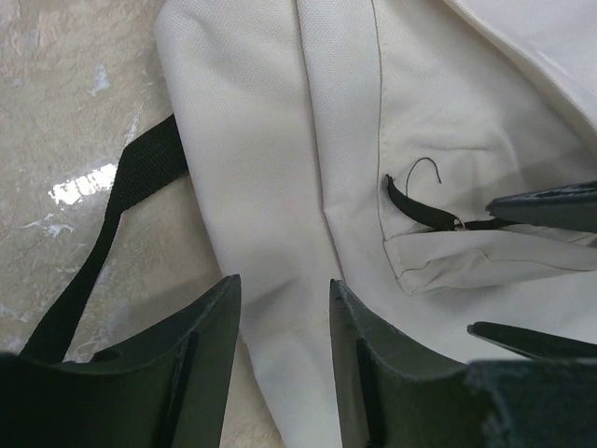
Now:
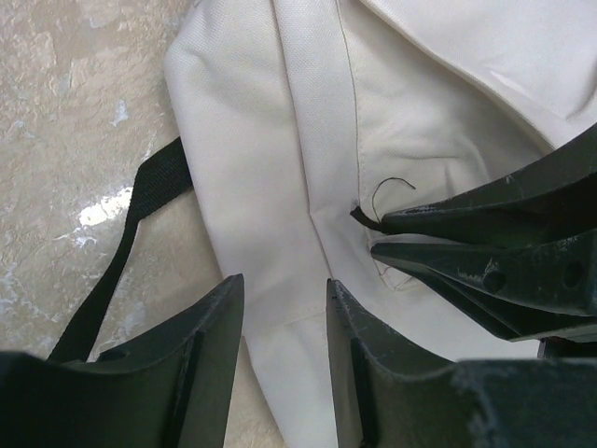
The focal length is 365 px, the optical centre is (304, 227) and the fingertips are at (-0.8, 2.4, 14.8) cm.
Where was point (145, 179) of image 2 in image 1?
[130, 163]
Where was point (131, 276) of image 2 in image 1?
[113, 270]
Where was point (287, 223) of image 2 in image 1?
[296, 219]
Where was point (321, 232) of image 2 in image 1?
[334, 230]
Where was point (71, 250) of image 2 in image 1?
[43, 240]
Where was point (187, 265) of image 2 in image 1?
[179, 258]
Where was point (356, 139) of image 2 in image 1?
[379, 125]
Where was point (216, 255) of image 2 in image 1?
[214, 249]
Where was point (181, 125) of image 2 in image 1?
[176, 103]
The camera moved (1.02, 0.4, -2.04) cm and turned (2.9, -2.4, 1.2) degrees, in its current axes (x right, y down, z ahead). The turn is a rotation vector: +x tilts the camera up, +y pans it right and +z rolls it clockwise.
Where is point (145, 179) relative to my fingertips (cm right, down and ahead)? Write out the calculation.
Match in image 1: (130, 163)
Lens distortion: small
Corrected for the turn = (130, 163) rotated by (-2.9, 2.4, -1.2) degrees = (149, 186)
Disparity in y = 186 - 179 = 7 px, too small to triangulate
Depth ~ 18.0 cm
Right of the camera = (x - centre x) * depth / focal length = (145 - 304) * 18.0 / 365 = -7.8 cm
Down from the camera = (y - centre y) * depth / focal length = (179 - 227) * 18.0 / 365 = -2.4 cm
Offset = (right, down, depth) - fingertips = (-7.8, -2.4, 18.0) - (-0.8, 2.4, 14.8) = (-7.0, -4.8, 3.2) cm
Between the fingers? no
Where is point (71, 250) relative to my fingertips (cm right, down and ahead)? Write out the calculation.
Match in image 1: (43, 240)
Lens distortion: small
Corrected for the turn = (43, 240) rotated by (-2.9, 2.4, -1.2) degrees = (65, 263)
Disparity in y = 263 - 250 = 13 px
Pixels from centre = 263 - 227 = 36 px
Depth = (focal length * move down - pixels from centre * move ahead) / disparity = (365 * 0.4 - 36 * (-2.04)) / 13 = (146 - (-73.44)) / 13 = 219.44 / 13 = 16.9 cm
Right of the camera ~ -11.0 cm
Down from the camera ~ 1.1 cm
Offset = (right, down, depth) - fingertips = (-11.0, 1.1, 16.9) - (-0.8, 2.4, 14.8) = (-10.2, -1.3, 2.1) cm
Between the fingers? no
